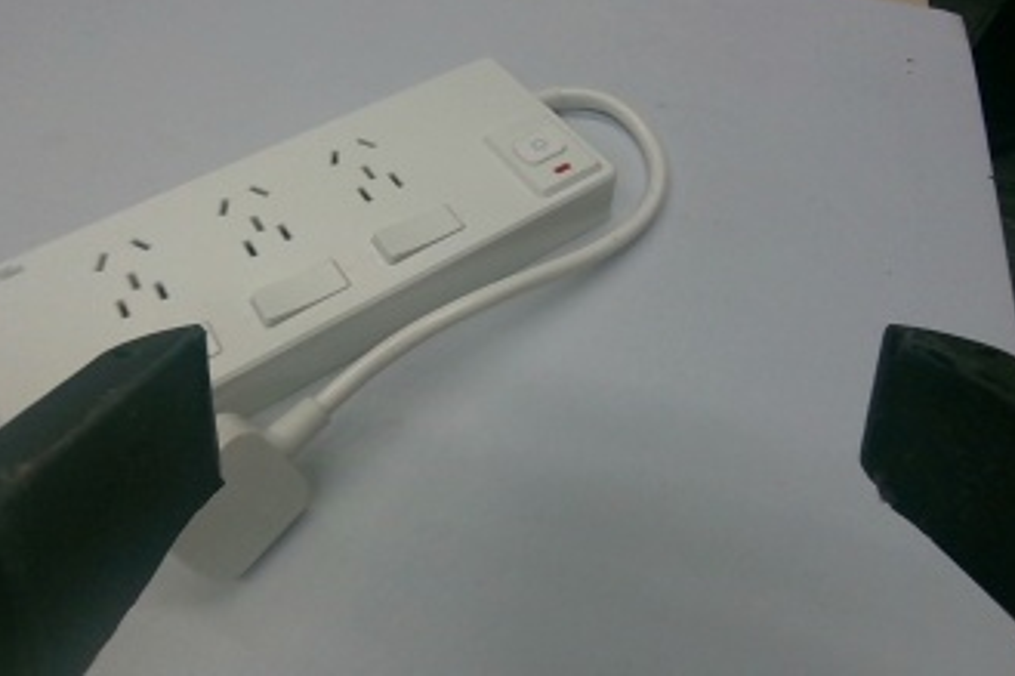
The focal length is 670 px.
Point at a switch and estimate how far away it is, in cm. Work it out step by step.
Location: (300, 291)
Endpoints: (256, 312), (339, 270)
Size in pixels = sqrt((339 - 256)^2 + (312 - 270)^2) = 93 px
True size: about 2.9 cm
Depth = focal length * true size / size in pixels = 670 * 2.9 / 93 = 20.9 cm
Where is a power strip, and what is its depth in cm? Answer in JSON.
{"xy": [319, 242], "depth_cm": 22.7}
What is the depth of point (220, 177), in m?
0.25
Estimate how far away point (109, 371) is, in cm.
7.6
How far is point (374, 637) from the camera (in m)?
0.18
